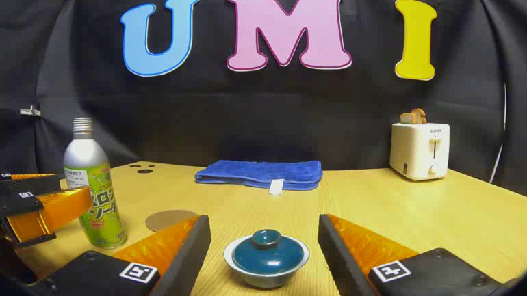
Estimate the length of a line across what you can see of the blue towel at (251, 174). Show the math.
Physical span: about 36.0 cm
Endpoints: (196, 174), (322, 175)
Apparent span = sqrt((322 - 196)^2 + (175 - 174)^2) = 126 px
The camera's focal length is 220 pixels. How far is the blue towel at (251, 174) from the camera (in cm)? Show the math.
Depth = focal length * physical span / apparent span = 220 * 36.0 / 126 = 62.9 cm
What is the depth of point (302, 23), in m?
0.579
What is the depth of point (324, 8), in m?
0.557
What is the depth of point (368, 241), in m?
0.098
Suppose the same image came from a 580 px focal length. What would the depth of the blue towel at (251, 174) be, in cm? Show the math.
Depth = focal length * physical span / apparent span = 580 * 36.0 / 126 = 165.7 cm
